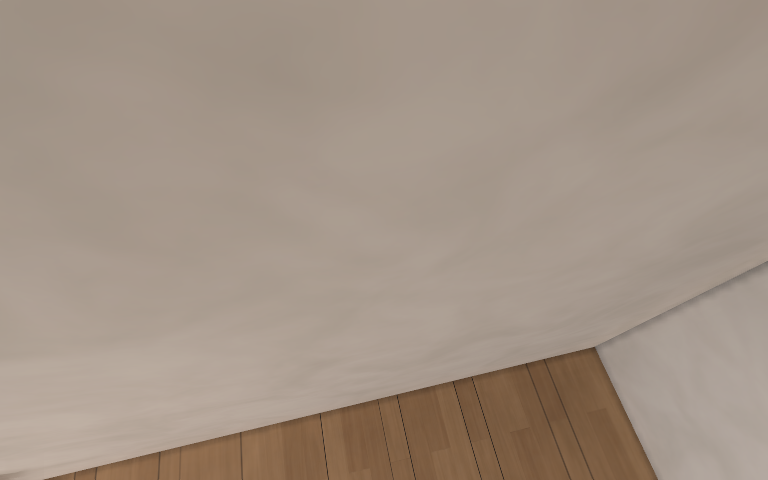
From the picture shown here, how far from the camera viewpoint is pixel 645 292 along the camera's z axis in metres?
1.42

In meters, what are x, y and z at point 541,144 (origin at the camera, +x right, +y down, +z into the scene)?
(0.199, -0.120, 0.480)

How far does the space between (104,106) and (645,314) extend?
7.325 feet

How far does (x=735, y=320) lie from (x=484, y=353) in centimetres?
102.5

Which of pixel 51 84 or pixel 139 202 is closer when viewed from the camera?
pixel 51 84

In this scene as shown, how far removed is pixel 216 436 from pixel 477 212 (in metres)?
2.52

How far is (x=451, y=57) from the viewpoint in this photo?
1.113ft

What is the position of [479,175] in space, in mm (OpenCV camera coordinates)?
(128, -86, 510)

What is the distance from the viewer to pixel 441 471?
2.33 metres

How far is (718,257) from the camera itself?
3.910 feet

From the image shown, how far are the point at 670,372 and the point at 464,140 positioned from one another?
2.24 m

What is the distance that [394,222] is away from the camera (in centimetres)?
56.9

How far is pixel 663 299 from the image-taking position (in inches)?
63.93

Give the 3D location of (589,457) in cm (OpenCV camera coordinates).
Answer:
(126.0, 133.3, 233.3)

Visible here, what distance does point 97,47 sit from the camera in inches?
10.56

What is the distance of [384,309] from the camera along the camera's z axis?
3.014 ft

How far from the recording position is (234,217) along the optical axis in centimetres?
47.3

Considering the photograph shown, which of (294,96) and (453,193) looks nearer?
(294,96)

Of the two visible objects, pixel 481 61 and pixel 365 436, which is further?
pixel 365 436

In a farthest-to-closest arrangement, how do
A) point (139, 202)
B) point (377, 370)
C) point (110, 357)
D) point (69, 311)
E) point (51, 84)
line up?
point (377, 370) > point (110, 357) > point (69, 311) > point (139, 202) > point (51, 84)

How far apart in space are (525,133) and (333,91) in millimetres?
242

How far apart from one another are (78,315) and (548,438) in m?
2.60

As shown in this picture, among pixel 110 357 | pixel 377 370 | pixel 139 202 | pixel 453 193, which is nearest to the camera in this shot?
pixel 139 202
